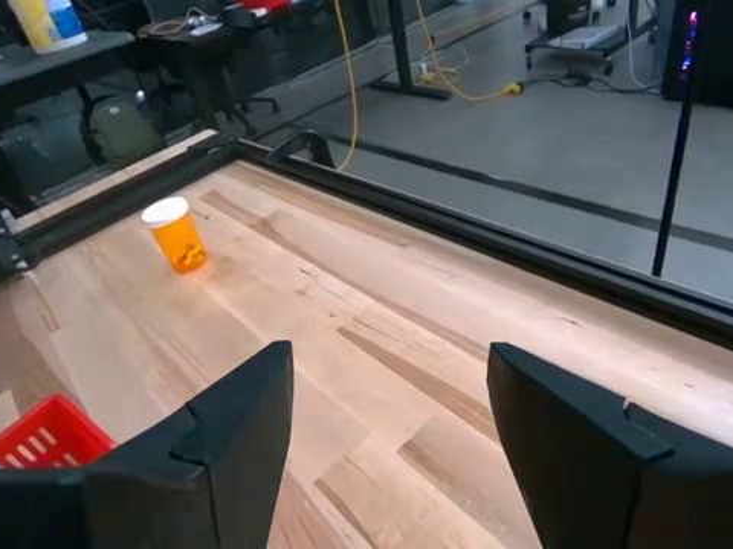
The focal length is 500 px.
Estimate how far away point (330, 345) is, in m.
0.381
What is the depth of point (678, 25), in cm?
246.8
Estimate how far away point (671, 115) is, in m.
2.436
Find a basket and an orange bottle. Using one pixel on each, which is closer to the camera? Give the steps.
Basket: at (55, 439), depth ≈ 31.4 cm
Orange bottle: at (167, 215), depth ≈ 47.7 cm
Comparison: 31.4 < 47.7
Closer: basket
